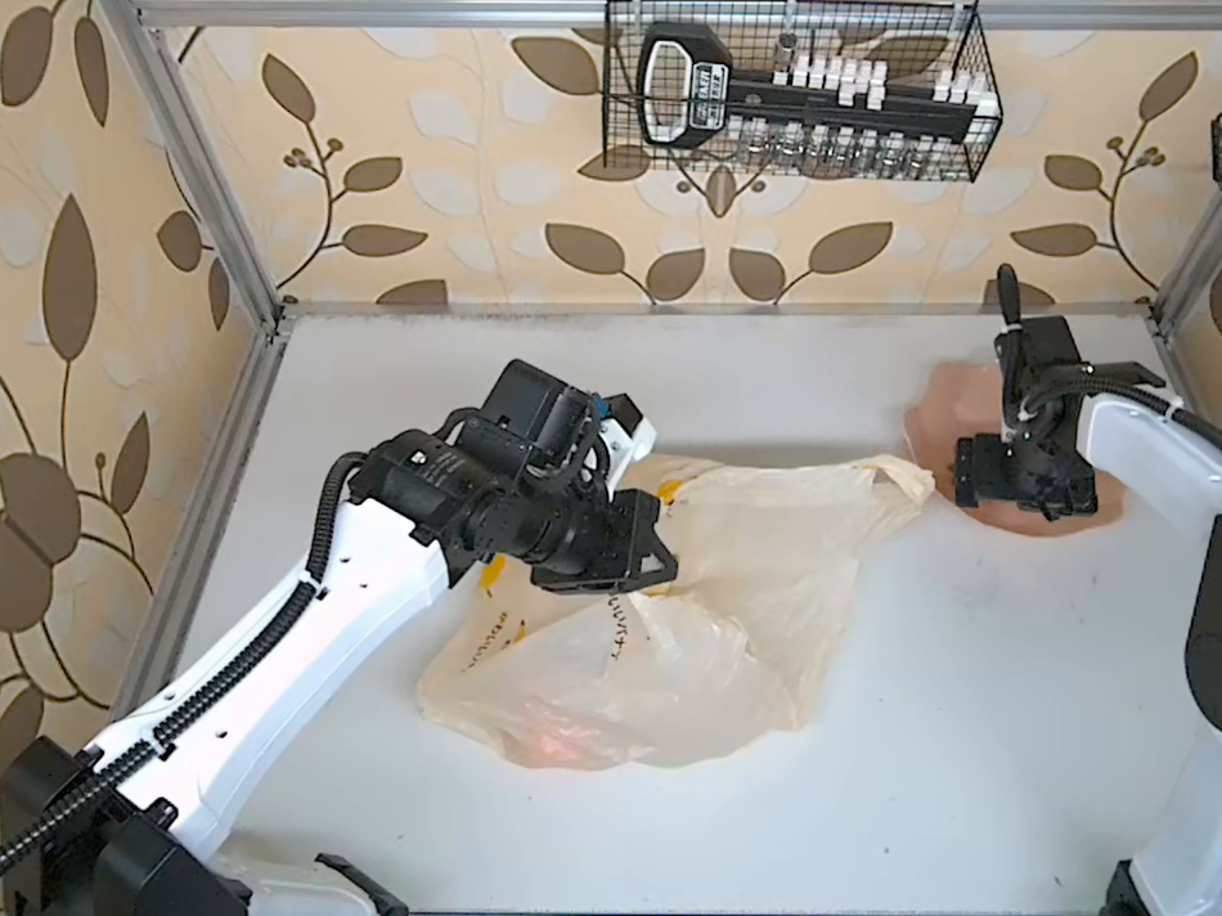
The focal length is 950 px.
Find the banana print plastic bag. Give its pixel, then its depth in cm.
(709, 661), 71.9 cm
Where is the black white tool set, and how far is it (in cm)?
(771, 111), 85.4 cm
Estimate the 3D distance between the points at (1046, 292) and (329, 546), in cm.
104.0
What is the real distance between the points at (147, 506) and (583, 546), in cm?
59.8
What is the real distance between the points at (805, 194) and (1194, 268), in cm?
50.2
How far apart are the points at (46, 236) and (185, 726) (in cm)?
61.6
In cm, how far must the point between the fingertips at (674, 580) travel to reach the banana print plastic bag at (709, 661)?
6.7
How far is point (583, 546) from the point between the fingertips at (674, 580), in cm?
12.3
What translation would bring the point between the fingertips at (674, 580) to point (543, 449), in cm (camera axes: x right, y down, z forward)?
-8.6, -10.9, -13.5
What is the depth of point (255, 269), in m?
1.203
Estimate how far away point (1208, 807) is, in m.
0.584
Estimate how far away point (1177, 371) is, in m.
1.221
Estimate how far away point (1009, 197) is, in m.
1.124
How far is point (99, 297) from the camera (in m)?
0.918
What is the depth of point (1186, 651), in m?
0.566
